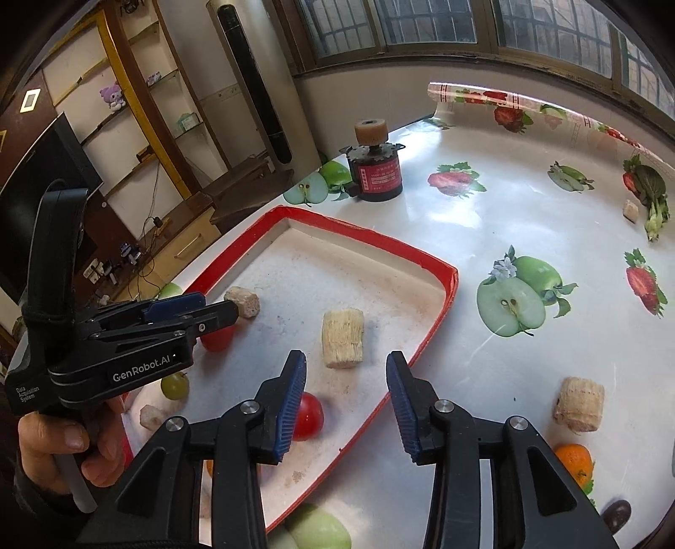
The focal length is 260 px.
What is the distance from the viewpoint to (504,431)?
0.064 meters

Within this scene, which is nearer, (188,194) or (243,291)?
(243,291)

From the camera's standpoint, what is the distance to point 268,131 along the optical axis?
1517 mm

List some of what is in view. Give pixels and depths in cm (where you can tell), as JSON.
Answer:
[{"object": "orange", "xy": [574, 463]}, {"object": "table", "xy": [527, 219], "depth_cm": 21.5}, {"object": "small motor", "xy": [376, 173], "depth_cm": 25.6}]

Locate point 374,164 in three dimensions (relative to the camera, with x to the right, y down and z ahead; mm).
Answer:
(32, -132, 248)

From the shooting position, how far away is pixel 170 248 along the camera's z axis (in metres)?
1.361

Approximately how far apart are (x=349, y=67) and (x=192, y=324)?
1.715 meters

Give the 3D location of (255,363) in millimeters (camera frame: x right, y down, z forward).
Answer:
(-70, 57, 190)

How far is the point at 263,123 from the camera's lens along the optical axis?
1.465m

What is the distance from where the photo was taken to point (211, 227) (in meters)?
1.510

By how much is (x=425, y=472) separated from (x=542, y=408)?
87mm

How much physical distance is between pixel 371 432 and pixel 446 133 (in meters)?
0.449

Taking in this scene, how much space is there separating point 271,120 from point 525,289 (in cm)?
182.5

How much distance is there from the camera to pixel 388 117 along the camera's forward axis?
1297 mm

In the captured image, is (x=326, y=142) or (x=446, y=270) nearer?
(x=446, y=270)

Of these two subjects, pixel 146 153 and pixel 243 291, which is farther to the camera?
pixel 146 153

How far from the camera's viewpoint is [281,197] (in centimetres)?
30.1

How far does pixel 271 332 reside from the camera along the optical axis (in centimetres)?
20.4
